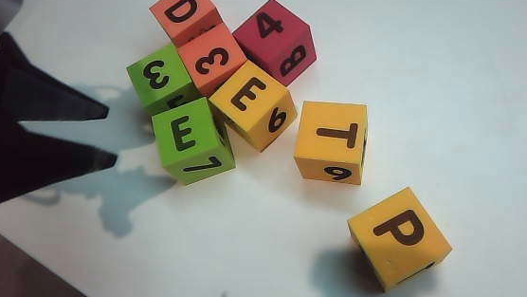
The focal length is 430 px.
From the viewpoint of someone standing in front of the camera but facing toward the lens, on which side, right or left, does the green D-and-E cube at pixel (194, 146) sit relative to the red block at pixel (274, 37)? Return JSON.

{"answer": "right"}

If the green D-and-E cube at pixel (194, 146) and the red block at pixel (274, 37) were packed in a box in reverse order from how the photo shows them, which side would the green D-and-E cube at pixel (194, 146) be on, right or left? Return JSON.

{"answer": "right"}

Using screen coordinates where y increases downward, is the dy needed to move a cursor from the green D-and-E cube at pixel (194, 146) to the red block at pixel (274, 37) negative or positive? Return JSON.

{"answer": "negative"}

